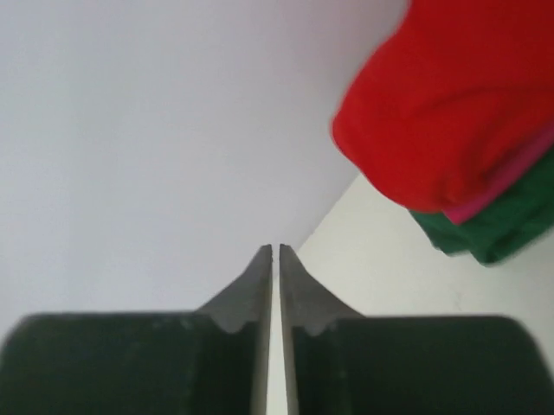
The depth of pixel (389,228) is 450 mm.
The 3D distance between pixel (248,101) and pixel (421,176) comes to 246 mm.
Judging by eye, pixel (197,226) is 586 mm from the camera.
